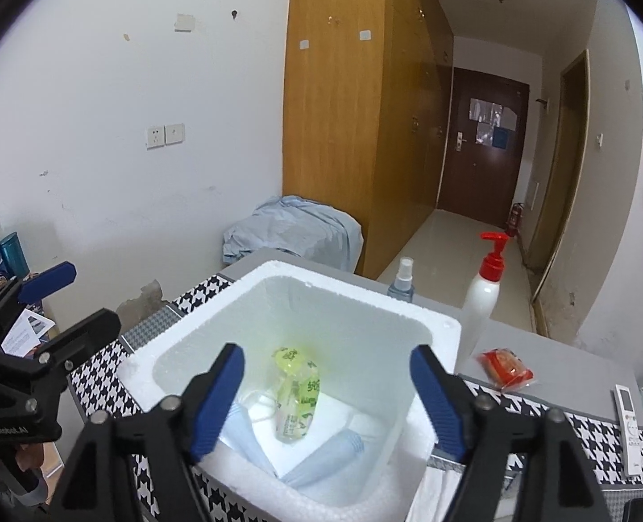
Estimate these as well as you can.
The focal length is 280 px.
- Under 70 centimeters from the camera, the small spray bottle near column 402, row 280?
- yep
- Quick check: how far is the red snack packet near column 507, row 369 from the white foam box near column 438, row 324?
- about 23 centimeters
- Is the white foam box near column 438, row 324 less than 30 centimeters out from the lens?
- yep
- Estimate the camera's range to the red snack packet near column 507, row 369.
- about 29 centimeters
